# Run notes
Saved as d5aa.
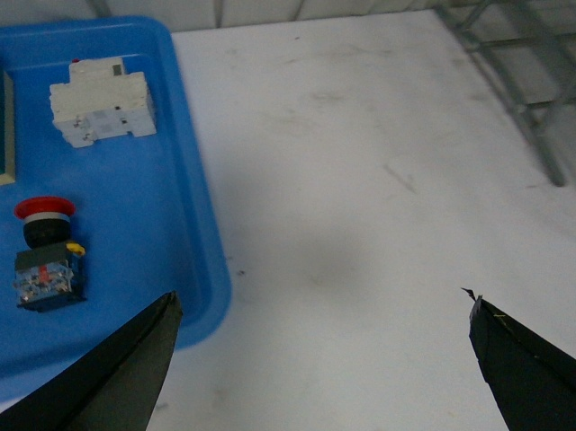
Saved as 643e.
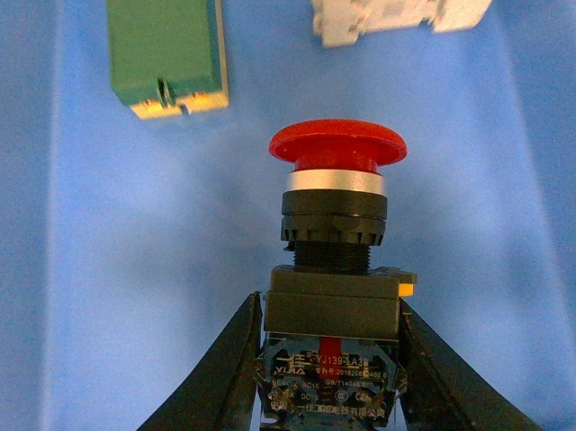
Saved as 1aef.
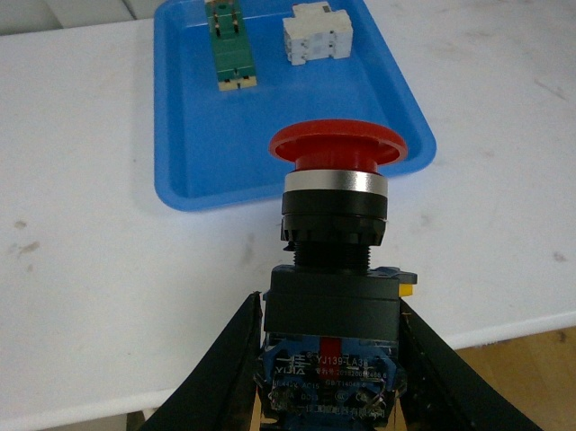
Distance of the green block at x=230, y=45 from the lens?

It's about 15.9 inches away.

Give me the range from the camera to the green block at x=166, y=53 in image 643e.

It's roughly 5.5 inches from the lens.

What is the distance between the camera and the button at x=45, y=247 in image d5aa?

It's 9.5 inches away.

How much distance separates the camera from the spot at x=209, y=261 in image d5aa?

Approximately 10.0 inches.

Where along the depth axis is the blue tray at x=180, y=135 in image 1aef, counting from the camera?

The camera is 14.6 inches from the blue tray at x=180, y=135 in image 1aef.

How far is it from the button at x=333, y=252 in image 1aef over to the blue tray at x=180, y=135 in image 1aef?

Around 12.8 inches.

